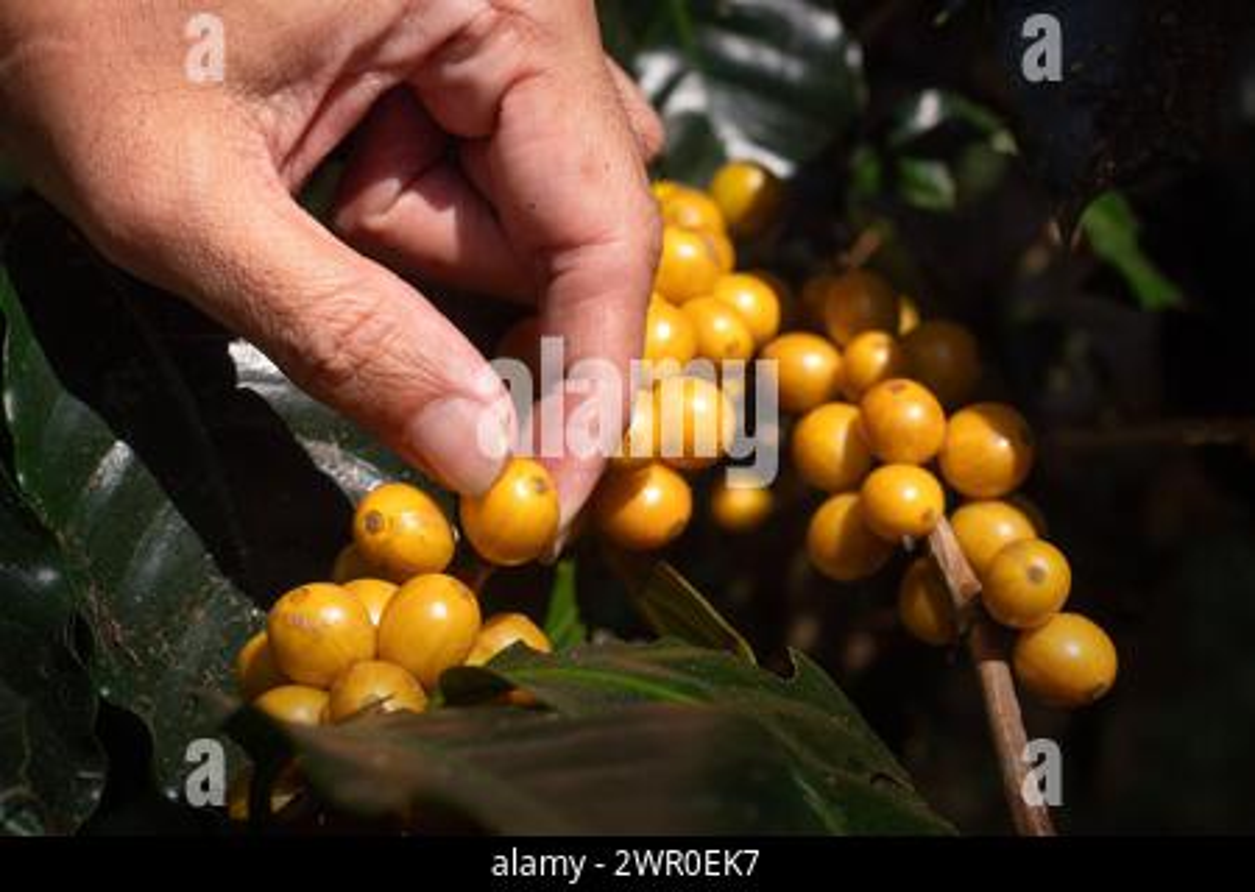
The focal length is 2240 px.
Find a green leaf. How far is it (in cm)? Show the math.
Pixel: (620, 742)
Edges: (291, 742), (899, 770)
Apparent size = √((899 - 291)² + (770 - 742)²) = 609 px
True size ≈ 7.8 cm
Distance = focal length × true size / apparent size = 2240 × 7.8 / 609 = 28.7 cm
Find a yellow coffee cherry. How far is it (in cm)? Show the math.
Pixel: (430, 628)
Edges: (405, 670), (458, 581)
Apparent size = √((458 - 405)² + (670 - 581)²) = 104 px
True size ≈ 1.5 cm
Distance = focal length × true size / apparent size = 2240 × 1.5 / 104 = 32.3 cm
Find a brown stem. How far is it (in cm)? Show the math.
Pixel: (991, 681)
Edges: (944, 519), (1038, 834)
Apparent size = √((1038 - 944)² + (834 - 519)²) = 329 px
True size ≈ 5.4 cm
Distance = focal length × true size / apparent size = 2240 × 5.4 / 329 = 36.8 cm
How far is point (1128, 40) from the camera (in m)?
0.366
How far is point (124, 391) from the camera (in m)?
0.372
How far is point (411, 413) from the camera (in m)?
0.359
